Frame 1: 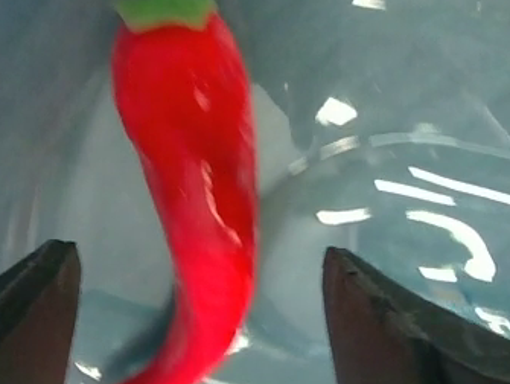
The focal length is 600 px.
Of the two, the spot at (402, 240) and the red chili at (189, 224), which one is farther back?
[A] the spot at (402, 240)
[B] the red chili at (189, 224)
[A] the spot at (402, 240)
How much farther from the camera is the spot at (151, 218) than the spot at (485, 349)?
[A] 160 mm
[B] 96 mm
[B] 96 mm
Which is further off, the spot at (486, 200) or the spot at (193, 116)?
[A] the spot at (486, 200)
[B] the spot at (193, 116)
[A] the spot at (486, 200)
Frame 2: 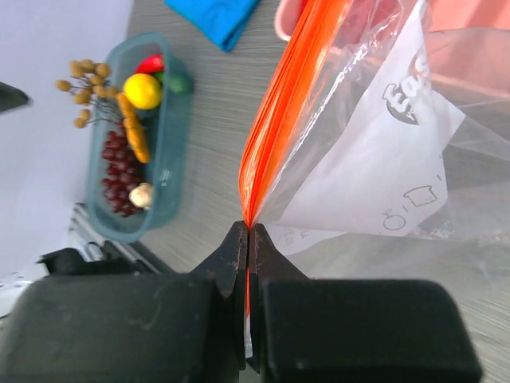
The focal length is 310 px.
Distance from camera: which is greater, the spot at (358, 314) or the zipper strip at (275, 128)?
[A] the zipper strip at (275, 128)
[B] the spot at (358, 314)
[A] the zipper strip at (275, 128)
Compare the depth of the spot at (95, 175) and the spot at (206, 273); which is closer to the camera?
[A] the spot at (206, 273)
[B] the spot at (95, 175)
[A] the spot at (206, 273)
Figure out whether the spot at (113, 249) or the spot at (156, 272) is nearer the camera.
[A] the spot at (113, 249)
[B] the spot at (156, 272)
[B] the spot at (156, 272)
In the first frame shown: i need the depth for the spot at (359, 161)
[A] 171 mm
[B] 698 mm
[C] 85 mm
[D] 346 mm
[A] 171 mm
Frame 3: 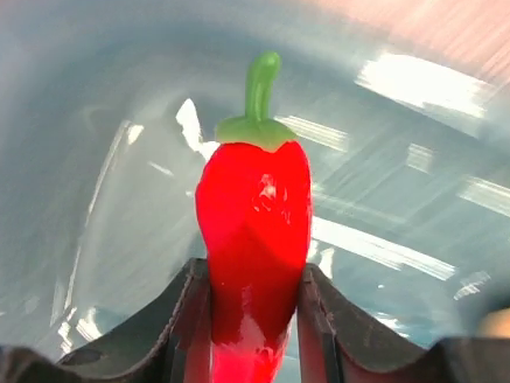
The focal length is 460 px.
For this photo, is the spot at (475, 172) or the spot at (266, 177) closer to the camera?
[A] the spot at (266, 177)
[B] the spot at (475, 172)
[A] the spot at (266, 177)
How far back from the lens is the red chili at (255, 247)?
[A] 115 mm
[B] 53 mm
[A] 115 mm
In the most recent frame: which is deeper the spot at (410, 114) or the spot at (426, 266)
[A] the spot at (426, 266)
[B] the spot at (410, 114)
[A] the spot at (426, 266)
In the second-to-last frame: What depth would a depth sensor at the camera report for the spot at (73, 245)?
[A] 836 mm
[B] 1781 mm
[A] 836 mm
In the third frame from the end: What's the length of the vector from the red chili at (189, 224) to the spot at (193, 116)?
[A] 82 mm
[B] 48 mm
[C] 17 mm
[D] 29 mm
[D] 29 mm
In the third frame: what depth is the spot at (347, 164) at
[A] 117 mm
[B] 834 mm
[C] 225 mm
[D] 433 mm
[C] 225 mm
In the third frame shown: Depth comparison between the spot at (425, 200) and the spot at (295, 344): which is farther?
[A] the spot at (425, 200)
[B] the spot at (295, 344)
[A] the spot at (425, 200)
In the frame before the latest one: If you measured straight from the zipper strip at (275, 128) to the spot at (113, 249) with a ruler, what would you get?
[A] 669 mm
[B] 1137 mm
[A] 669 mm
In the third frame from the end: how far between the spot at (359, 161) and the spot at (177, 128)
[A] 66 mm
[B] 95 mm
[A] 66 mm
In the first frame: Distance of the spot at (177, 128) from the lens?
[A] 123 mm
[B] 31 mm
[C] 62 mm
[A] 123 mm
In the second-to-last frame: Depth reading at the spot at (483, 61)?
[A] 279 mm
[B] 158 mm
[A] 279 mm
